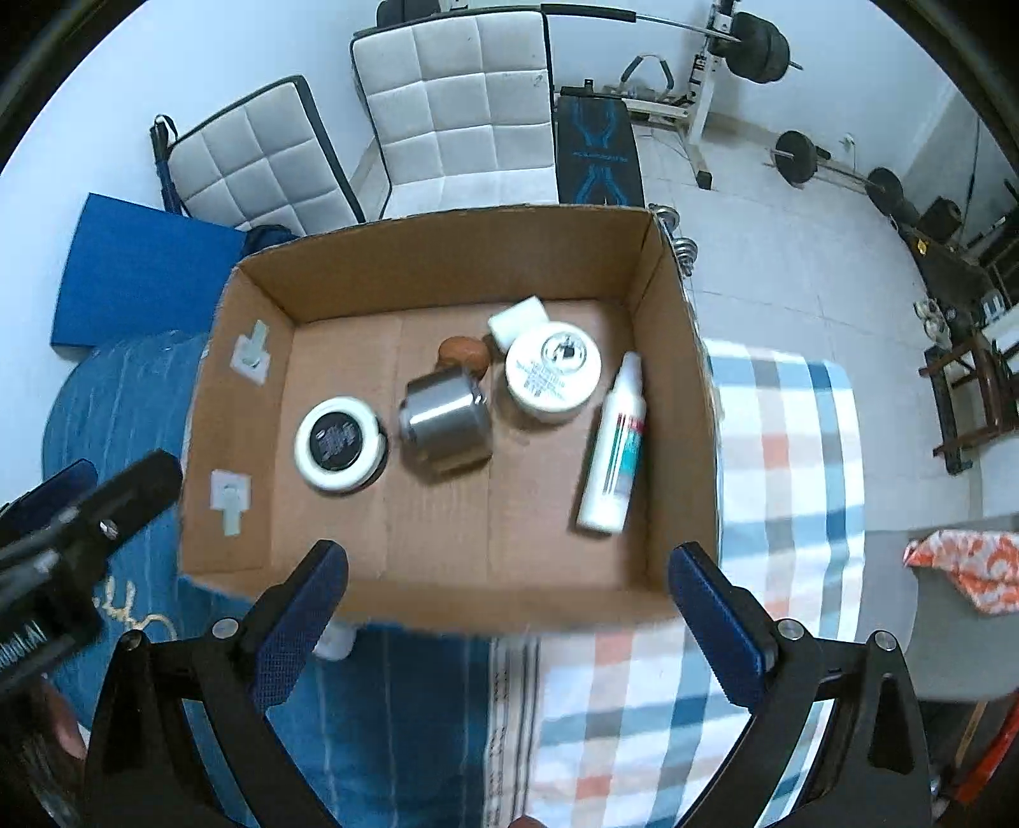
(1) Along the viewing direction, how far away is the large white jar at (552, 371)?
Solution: roughly 10.3 inches
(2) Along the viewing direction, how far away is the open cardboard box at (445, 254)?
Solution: roughly 10.3 inches
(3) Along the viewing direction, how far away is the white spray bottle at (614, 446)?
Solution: roughly 9.9 inches
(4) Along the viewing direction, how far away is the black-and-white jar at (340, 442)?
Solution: roughly 10.7 inches
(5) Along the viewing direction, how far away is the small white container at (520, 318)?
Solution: roughly 11.0 inches
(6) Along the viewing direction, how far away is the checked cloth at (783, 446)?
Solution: roughly 10.8 inches
